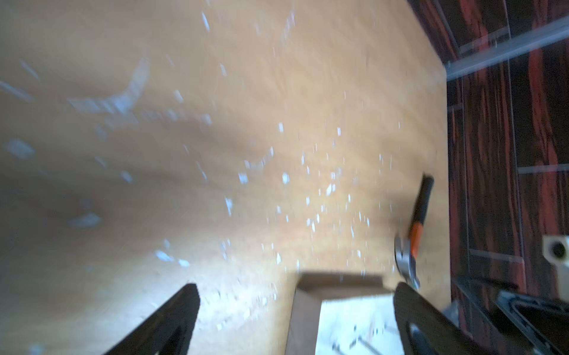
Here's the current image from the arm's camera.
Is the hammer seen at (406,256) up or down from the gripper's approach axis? Down.
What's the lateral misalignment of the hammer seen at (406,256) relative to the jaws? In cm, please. Right by 20.9cm.
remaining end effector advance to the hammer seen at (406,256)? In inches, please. 7.9in.
